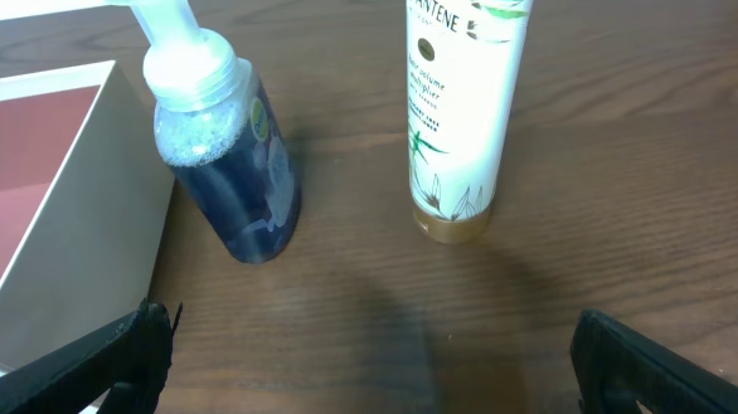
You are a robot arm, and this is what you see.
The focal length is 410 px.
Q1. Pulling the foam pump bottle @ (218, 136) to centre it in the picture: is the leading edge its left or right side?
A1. right

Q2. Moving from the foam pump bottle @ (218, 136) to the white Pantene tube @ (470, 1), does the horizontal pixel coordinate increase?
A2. yes

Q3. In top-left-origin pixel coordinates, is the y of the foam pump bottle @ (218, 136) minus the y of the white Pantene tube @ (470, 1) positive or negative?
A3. positive

